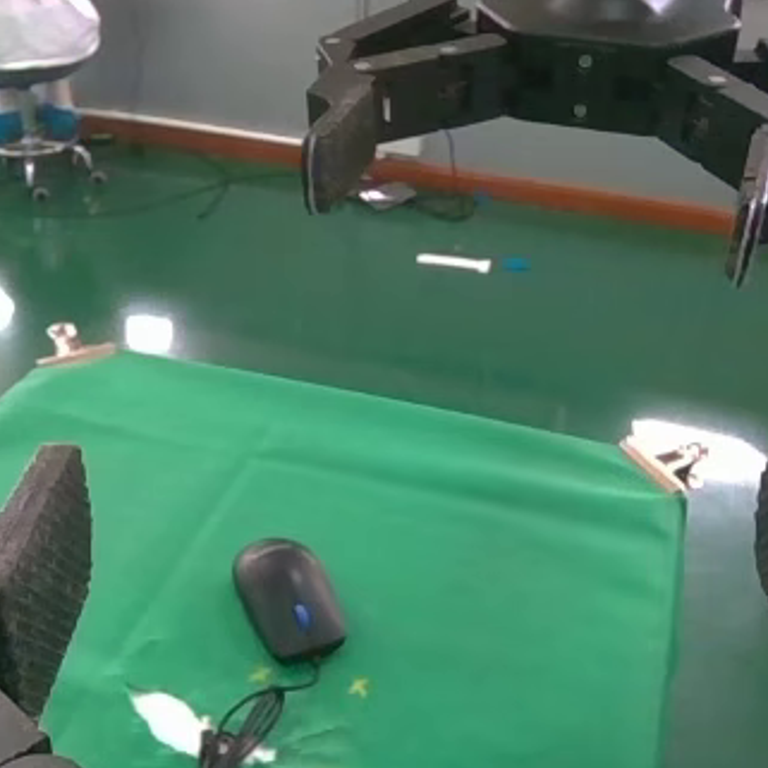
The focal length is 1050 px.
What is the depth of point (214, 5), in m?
3.441
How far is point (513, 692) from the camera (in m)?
0.662
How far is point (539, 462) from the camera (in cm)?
86.1
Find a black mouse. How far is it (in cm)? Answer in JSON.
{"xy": [278, 573], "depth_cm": 67.8}
